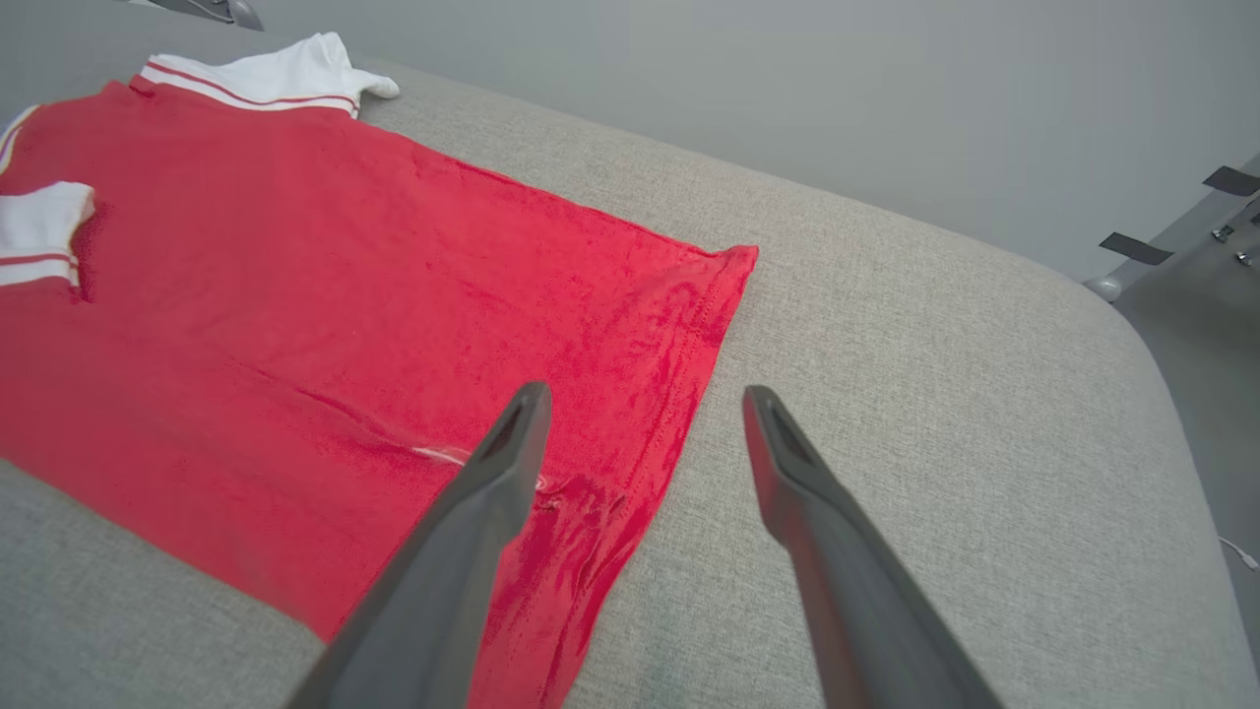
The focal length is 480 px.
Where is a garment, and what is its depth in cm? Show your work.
Pixel: (335, 287)
Endpoints: (205, 572), (421, 145)
Apparent span = sqrt((421 - 205)^2 + (572 - 145)^2) = 479 px
Physical span ≈ 24.3 cm
Depth = focal length * physical span / apparent span = 480 * 24.3 / 479 = 24.4 cm
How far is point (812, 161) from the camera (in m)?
0.544
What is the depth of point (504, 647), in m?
0.168
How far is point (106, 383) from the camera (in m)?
0.205
